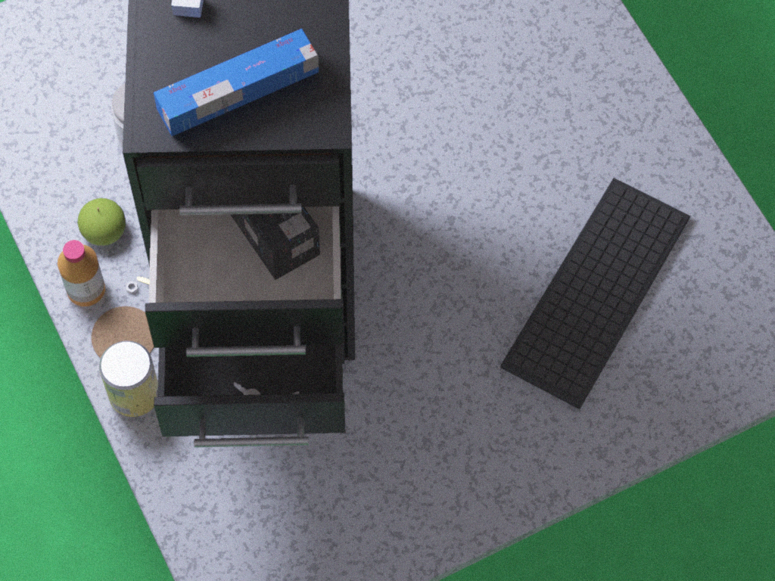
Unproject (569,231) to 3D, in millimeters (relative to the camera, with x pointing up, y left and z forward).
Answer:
(89, -273, 2821)

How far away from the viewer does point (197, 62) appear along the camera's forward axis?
2218 mm

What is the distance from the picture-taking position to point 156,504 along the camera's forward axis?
103.52 inches

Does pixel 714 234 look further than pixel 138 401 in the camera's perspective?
Yes

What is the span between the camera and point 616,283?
2769 mm

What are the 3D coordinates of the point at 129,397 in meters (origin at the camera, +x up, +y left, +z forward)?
(-0.149, 0.359, 2.615)

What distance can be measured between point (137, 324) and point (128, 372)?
0.530ft

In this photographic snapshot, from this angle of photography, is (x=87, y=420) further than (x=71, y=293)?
Yes

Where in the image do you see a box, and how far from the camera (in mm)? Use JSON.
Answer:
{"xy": [236, 82], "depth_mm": 2163}

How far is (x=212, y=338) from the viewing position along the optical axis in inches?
90.60

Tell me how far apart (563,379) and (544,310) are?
0.111 meters

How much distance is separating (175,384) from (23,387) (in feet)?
3.310

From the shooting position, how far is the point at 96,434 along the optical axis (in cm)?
332.8

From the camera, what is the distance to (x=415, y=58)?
2949 mm

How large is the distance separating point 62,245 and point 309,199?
675mm

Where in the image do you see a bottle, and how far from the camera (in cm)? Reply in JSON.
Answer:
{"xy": [81, 274], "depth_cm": 267.4}

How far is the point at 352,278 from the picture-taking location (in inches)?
97.61

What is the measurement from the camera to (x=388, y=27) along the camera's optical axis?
297.4 centimetres

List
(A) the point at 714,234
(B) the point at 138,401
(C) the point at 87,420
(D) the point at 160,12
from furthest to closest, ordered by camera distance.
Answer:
(C) the point at 87,420 → (A) the point at 714,234 → (B) the point at 138,401 → (D) the point at 160,12
